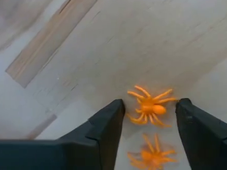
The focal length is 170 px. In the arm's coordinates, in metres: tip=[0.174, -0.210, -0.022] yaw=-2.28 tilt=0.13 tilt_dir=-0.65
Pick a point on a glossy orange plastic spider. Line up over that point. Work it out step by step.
Glossy orange plastic spider: pixel (149, 106)
Going straight down, the gripper lands at: (151, 107)
Error right in the image ≈ -0.001 m
Error up in the image ≈ 0.004 m
Image right, in the arm's axes = (cos(yaw), sin(yaw)) = (cos(-2.28), sin(-2.28)) = (-0.651, -0.759)
Image up, in the arm's axes = (-sin(yaw), cos(yaw)) = (0.759, -0.651)
Move = error right × image right + error up × image up = -0.001 × (-0.651, -0.759) + 0.004 × (0.759, -0.651) = (0.004, -0.002) m
Target = tip + move = (0.174, -0.210) + (0.004, -0.002) = (0.178, -0.212) m
Length of the move = √(0.004² + (-0.002)²) = 0.004 m
Lined up to begin with (within 0.02 m)? 0.004 < 0.02, so yes
